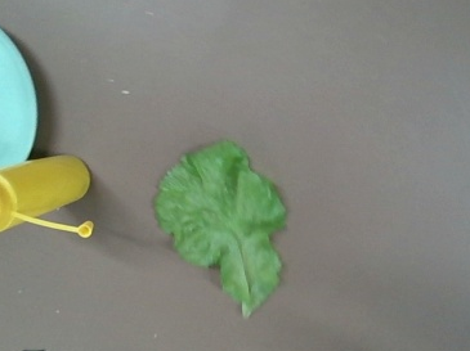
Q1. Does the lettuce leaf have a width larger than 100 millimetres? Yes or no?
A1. yes

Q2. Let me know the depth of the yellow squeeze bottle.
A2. 352 millimetres

